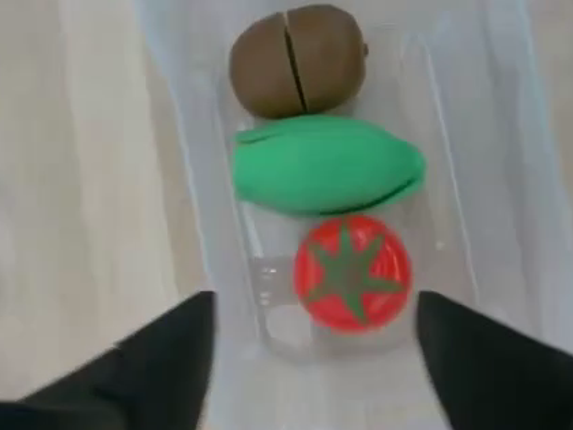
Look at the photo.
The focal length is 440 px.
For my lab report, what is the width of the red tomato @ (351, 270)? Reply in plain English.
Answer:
Edge to edge, the red tomato @ (351, 270) spans 5.2 centimetres.
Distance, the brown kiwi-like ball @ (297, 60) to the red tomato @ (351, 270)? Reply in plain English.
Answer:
The segment joining the brown kiwi-like ball @ (297, 60) and the red tomato @ (351, 270) has a length of 9.6 centimetres.
